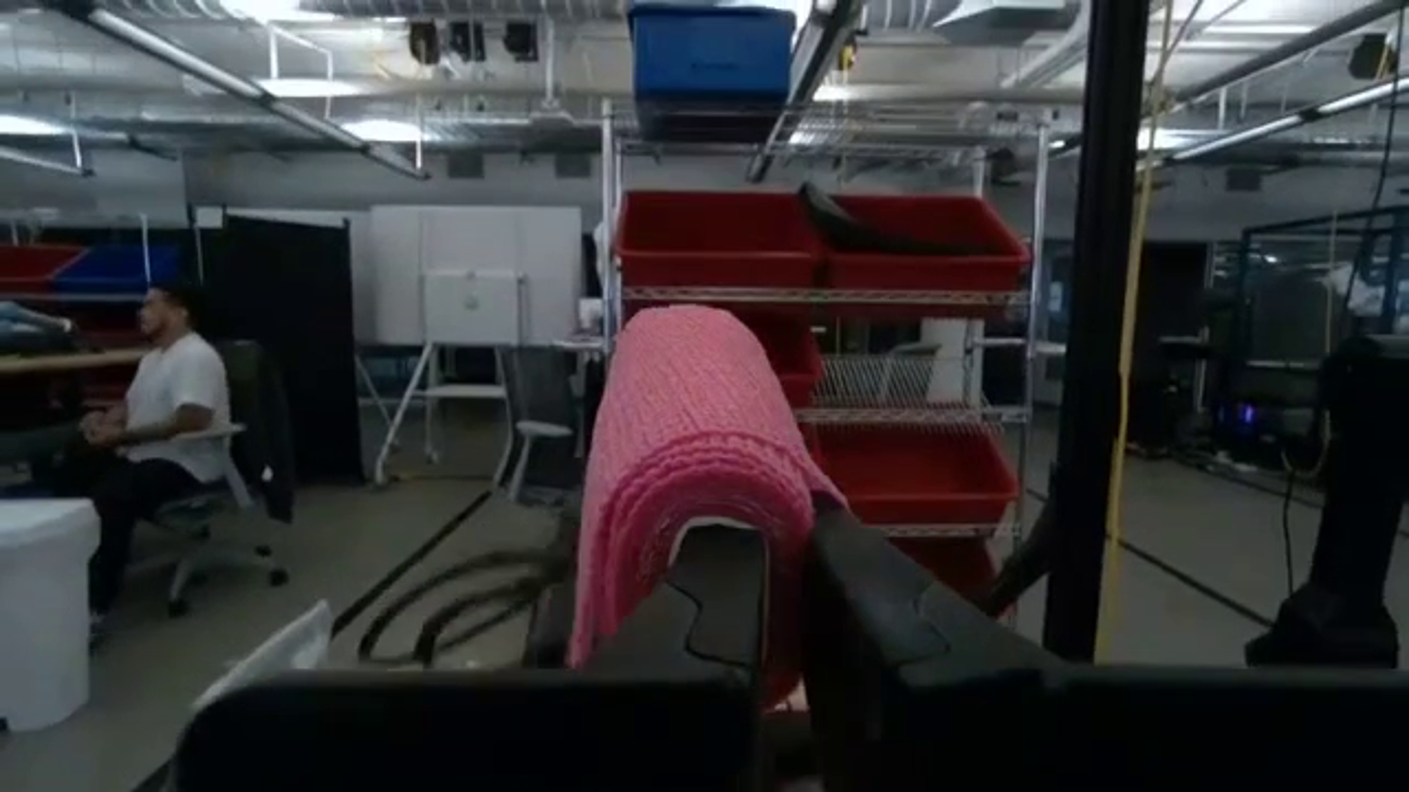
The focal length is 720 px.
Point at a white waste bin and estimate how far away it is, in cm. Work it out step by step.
Location: (47, 526)
Opposite edges: (49, 500), (49, 724)
Size in pixels = 724 - 500 = 224 px
True size ~ 63.6 cm
Distance from the camera = focal length * true size / size in pixels = 720 * 63.6 / 224 = 204.4 cm
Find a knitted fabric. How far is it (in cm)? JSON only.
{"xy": [696, 441], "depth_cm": 9.3}
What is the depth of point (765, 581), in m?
0.08
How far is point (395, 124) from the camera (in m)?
4.65
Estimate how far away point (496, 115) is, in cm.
435.2
